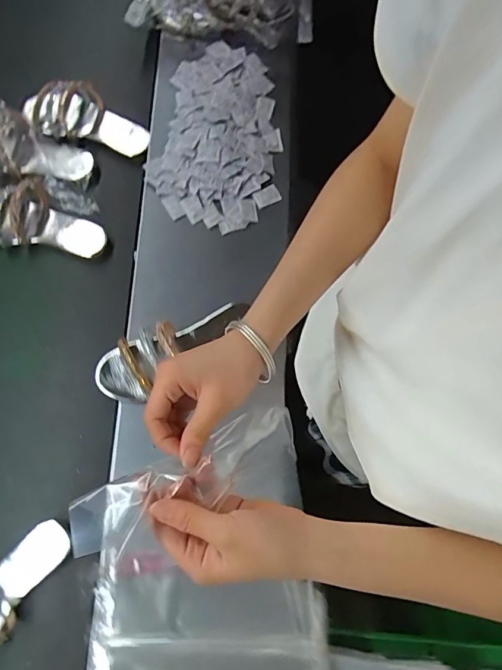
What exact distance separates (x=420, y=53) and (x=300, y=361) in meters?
0.36

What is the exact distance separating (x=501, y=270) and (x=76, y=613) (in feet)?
1.99

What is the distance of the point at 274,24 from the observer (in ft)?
2.72

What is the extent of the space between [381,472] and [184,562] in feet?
0.57

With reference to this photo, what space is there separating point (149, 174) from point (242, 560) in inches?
25.13

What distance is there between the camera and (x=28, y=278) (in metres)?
0.70

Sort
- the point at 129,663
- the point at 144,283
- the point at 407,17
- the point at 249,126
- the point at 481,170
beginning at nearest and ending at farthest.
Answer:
1. the point at 481,170
2. the point at 407,17
3. the point at 129,663
4. the point at 144,283
5. the point at 249,126

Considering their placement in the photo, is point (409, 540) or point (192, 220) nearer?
point (409, 540)

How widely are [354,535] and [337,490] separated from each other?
1.391 feet

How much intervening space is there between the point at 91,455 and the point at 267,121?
628 mm

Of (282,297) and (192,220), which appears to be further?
(192,220)

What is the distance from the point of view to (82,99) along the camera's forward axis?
80.5 centimetres

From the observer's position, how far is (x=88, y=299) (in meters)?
0.74

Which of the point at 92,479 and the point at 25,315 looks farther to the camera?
the point at 25,315

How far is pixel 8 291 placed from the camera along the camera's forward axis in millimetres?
693

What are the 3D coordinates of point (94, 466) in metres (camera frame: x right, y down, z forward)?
(-0.228, 0.192, 0.577)

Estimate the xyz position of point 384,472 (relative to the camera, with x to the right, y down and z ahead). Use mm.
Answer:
(106, 114, 345)

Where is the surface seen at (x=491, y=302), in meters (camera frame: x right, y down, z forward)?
(0.130, -0.015, 0.253)

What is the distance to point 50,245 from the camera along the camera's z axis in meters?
0.71

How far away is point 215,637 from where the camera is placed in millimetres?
492

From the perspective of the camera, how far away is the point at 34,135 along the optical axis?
775mm

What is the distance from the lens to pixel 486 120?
0.760 feet

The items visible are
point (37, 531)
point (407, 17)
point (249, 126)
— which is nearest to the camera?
point (407, 17)
